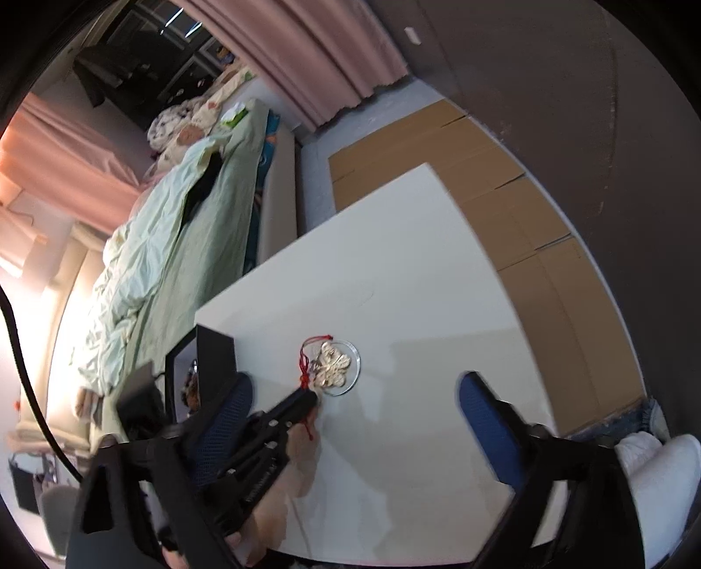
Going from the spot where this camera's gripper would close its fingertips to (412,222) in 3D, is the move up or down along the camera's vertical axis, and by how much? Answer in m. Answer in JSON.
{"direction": "up", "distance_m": 0.112}

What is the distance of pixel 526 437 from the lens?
6.1 centimetres

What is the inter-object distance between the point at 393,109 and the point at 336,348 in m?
1.395

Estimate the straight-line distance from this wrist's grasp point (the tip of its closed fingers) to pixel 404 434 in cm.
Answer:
8.9

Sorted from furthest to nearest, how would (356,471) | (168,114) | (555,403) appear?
(168,114)
(555,403)
(356,471)

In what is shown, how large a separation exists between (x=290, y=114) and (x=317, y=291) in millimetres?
1509

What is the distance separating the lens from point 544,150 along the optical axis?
476 mm

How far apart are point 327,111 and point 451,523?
5.669 ft

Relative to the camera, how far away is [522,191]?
636mm

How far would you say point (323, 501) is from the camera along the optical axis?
0.189 m

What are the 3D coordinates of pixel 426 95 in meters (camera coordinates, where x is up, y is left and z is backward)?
(1.067, -0.371, -1.056)

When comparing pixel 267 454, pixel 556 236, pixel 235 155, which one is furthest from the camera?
pixel 235 155

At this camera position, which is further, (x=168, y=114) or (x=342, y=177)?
(x=168, y=114)

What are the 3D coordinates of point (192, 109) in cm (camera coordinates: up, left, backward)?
(146.5, 122.9, -137.7)

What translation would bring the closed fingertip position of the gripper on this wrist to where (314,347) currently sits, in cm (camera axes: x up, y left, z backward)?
(-0.9, 4.0, -13.0)

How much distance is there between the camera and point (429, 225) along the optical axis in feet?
0.765

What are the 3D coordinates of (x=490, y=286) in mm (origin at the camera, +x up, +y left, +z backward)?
(11, -102, -184)

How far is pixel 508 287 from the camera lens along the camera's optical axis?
584 mm

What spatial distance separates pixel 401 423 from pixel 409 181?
0.773ft

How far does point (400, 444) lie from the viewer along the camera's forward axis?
0.591 ft

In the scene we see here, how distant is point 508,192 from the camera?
0.661m

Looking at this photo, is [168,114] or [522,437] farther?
[168,114]

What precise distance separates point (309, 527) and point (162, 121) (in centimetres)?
230.3

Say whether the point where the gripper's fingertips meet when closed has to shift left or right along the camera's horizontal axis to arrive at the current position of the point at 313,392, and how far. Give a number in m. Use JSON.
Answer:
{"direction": "left", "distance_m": 0.036}

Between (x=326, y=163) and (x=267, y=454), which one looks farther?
(x=326, y=163)

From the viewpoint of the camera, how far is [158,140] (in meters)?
1.285

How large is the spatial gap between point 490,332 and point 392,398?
3.51 inches
